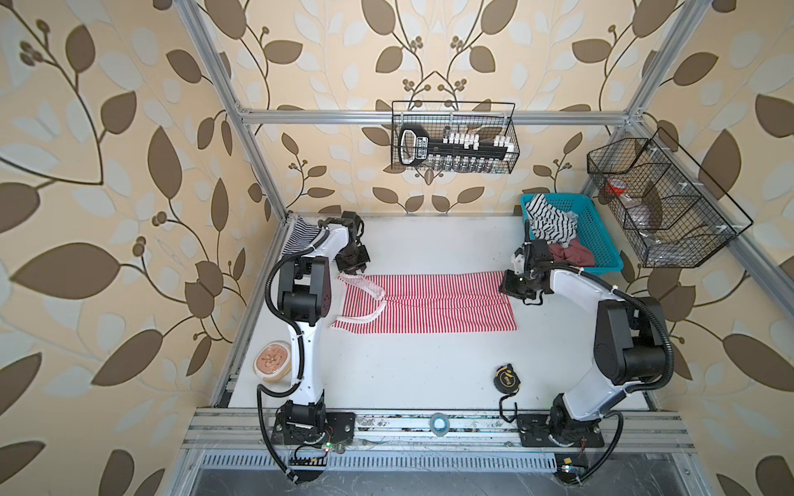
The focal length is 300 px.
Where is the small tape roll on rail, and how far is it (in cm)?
(440, 424), 76.5 cm
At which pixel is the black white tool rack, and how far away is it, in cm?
(452, 151), 85.7 cm
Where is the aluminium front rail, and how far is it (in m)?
(204, 429), 0.768 m
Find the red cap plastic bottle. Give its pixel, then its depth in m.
(635, 208), 0.715 m
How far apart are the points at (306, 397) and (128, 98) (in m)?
0.702
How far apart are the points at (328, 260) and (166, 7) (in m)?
0.680
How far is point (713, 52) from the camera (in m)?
0.701
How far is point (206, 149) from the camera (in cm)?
82.5
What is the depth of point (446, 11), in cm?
74.5
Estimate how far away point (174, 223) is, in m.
0.707
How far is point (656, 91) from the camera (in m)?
0.855
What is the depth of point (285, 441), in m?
0.734
